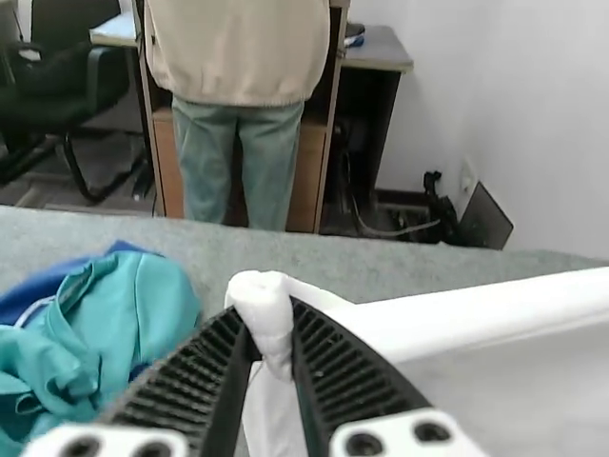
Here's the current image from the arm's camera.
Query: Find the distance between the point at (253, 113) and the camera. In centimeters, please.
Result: Around 113.8 cm.
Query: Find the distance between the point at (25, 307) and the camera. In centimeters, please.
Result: Around 45.7 cm.
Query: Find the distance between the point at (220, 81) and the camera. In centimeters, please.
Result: Around 104.1 cm.
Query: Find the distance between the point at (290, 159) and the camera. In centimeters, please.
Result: Around 126.6 cm.
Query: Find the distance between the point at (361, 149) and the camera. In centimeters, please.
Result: Around 210.2 cm.
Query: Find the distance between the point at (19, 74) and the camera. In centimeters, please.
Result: Around 171.6 cm.
